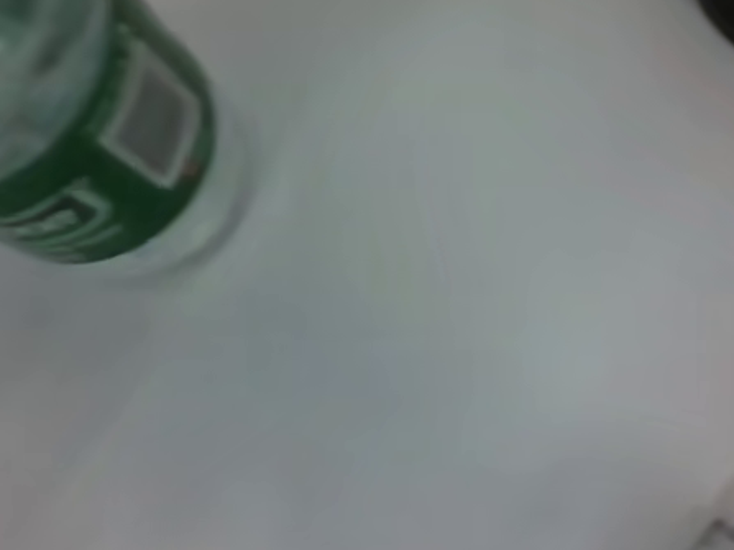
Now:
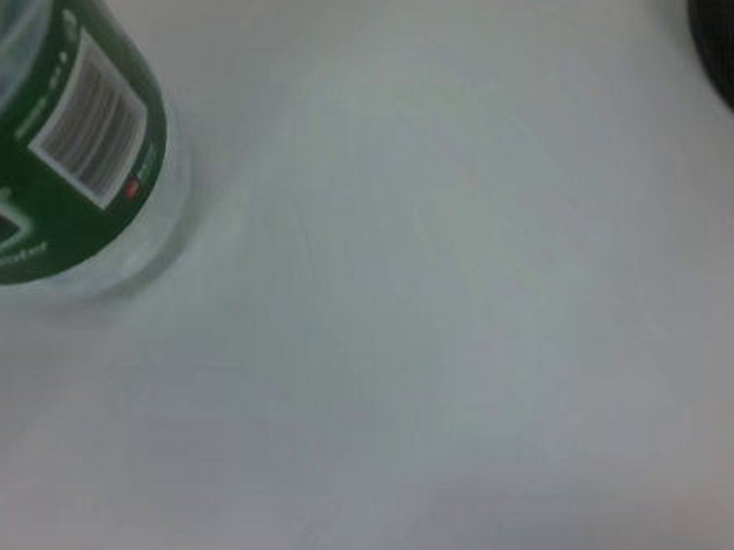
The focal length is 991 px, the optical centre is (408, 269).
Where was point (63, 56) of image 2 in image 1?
[120, 62]
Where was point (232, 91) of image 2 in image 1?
[271, 75]
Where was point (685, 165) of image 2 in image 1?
[689, 98]
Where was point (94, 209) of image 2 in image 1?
[159, 188]
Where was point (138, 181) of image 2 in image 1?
[196, 162]
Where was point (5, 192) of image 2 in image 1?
[84, 181]
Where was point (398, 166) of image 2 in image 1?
[425, 127]
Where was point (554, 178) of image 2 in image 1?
[568, 123]
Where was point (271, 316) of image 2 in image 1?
[325, 272]
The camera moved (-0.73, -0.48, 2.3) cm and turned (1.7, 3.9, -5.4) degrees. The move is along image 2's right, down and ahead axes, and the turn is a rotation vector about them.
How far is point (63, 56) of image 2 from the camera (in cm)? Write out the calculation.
Match in image 1: (120, 62)
Lens distortion: small
With the camera's turn undone = (120, 62) rotated by (-1.7, -3.9, 5.4) degrees = (67, 59)
Shift in x = 67 - 63 = 4 px, too small to triangulate
Depth by eye ≈ 14.8 cm
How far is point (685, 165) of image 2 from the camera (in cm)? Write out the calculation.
Match in image 1: (689, 98)
Lens distortion: small
With the camera's turn undone = (689, 98) rotated by (-1.7, -3.9, 5.4) degrees = (630, 154)
Shift in x = 630 - 685 = -55 px
Pixels from centre = 630 - 408 = 222 px
Depth = (focal length × move right - pixels from centre × move ahead) / shift = (991 × (-0.73) - 222 × 2.3) / (-55) = (-723.43 - 510.6) / (-55) = -1234.03 / (-55) = 22.4 cm
